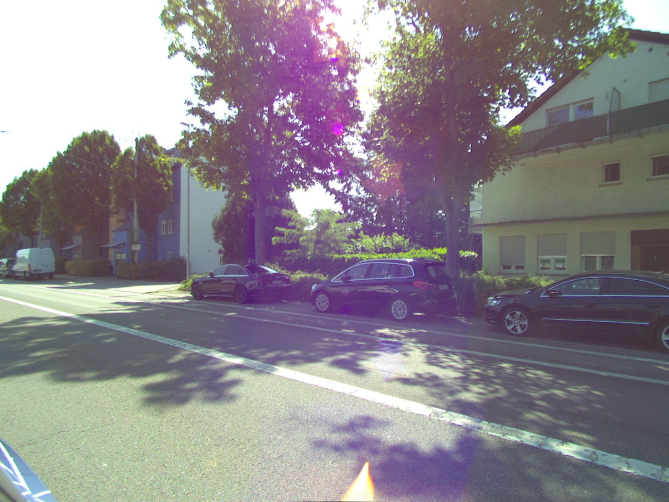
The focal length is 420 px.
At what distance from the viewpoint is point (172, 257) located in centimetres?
3538

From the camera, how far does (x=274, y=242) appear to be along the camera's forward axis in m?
22.8

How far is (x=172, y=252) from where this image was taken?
35372 mm

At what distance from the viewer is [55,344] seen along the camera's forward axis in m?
7.21

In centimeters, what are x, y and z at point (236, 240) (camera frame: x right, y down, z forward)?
(-601, -62, 2572)

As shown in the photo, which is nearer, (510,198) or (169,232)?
(510,198)

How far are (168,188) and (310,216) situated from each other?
15.2m

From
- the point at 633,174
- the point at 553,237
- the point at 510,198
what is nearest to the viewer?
the point at 633,174

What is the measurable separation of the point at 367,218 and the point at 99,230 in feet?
84.9

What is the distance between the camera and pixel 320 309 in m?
12.6

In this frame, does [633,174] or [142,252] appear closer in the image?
[633,174]

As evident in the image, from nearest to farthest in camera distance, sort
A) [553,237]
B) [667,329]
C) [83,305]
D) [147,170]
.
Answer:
[667,329]
[83,305]
[553,237]
[147,170]

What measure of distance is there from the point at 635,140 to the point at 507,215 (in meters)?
5.78

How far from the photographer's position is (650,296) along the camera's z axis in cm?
729

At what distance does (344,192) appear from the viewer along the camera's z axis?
38.4 metres

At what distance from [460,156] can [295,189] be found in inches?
432

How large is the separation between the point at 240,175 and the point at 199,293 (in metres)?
5.67

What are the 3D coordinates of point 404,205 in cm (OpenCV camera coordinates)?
(679, -431, 4011)

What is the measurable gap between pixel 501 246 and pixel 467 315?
31.6 ft

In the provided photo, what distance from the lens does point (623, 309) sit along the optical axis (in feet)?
24.8

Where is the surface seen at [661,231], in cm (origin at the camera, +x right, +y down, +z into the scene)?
(1195, -69, 1512)

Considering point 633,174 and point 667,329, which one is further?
point 633,174

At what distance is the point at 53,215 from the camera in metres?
45.3
